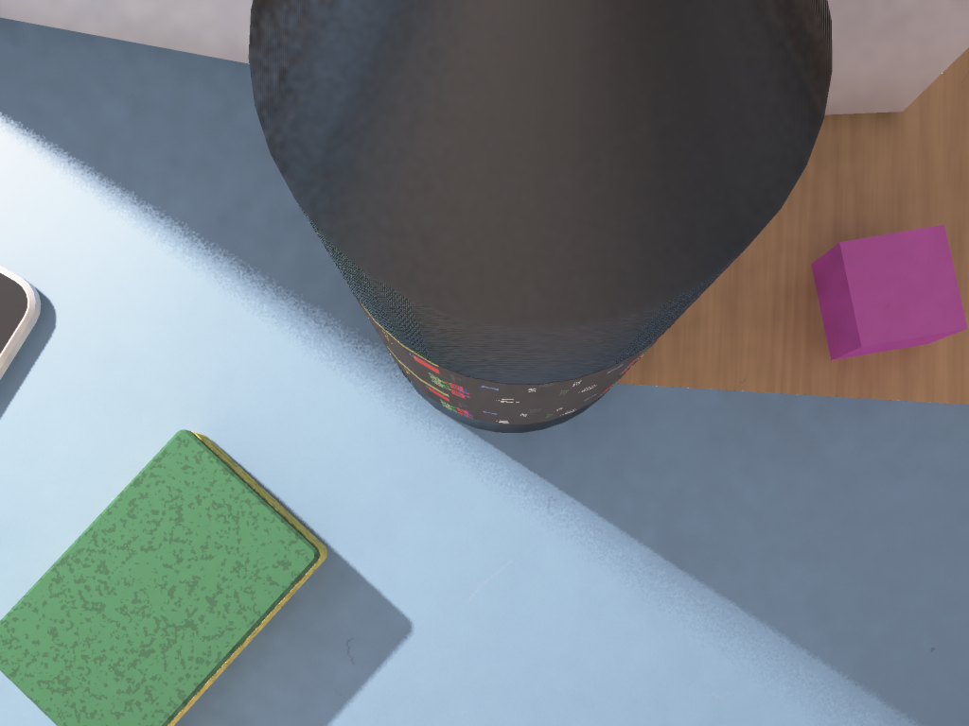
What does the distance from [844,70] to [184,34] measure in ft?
0.71

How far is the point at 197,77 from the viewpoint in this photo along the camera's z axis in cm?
42.2

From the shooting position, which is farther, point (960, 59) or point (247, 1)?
point (960, 59)

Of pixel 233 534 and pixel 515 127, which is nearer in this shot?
pixel 515 127

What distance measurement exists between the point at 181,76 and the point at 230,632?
19.4 cm

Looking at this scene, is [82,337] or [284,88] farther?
[82,337]

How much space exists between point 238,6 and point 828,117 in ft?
0.67

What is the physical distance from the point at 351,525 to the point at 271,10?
0.834 feet

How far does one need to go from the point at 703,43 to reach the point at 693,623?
0.29 metres

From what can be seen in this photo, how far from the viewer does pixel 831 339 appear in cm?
40.4

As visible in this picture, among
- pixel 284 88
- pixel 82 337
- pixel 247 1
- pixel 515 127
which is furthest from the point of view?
pixel 82 337

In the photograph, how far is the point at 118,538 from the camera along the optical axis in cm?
37.6

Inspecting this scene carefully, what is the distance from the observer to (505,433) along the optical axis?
40.6cm

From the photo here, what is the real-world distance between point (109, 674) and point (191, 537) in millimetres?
49

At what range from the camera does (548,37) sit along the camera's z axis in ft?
0.43

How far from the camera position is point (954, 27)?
34.3cm

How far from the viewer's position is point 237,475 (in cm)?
38.1

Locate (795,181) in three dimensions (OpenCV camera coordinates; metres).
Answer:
(0.046, -0.027, 0.177)

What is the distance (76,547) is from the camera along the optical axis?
0.38 metres

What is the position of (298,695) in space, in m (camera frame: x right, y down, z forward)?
(-0.061, 0.110, 0.396)

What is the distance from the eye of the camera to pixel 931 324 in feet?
1.23

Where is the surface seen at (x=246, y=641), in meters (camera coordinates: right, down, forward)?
(-0.076, 0.089, 0.384)

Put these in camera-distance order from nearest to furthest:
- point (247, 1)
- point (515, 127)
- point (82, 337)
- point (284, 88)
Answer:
point (515, 127) → point (284, 88) → point (247, 1) → point (82, 337)
